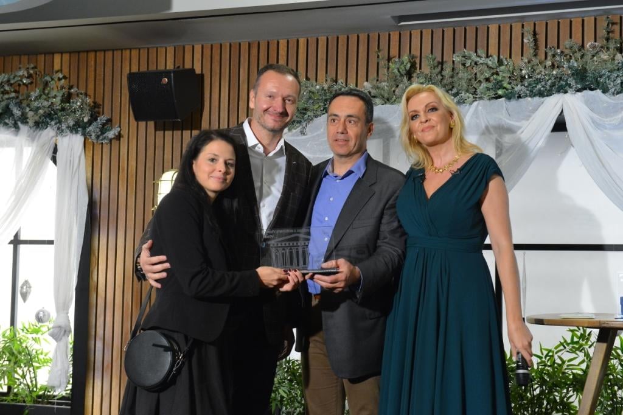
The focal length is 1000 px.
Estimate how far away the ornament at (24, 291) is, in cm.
545.0
